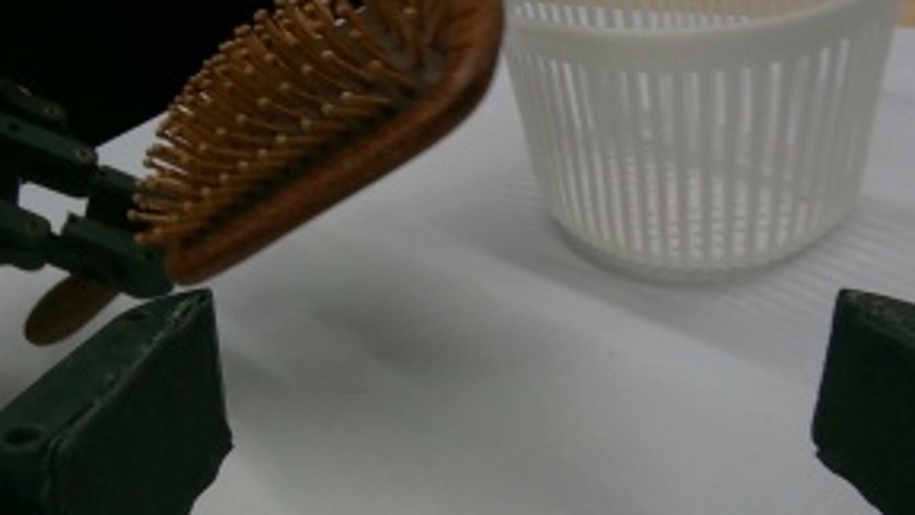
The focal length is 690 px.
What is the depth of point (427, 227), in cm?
32.1
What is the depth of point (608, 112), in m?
0.221
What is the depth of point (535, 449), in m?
0.209
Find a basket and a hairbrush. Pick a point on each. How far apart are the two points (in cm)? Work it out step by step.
Basket: pixel (706, 100), depth ≈ 20.1 cm
Hairbrush: pixel (325, 100), depth ≈ 19.0 cm
Gap in the image plane ≈ 10.9 cm
Depth gap = 20.1 - 19.0 = 1.1 cm
Straight-line distance = √(gap in the image plane² + depth gap²) = √(10.9² + 1.1²) = 11.0 cm
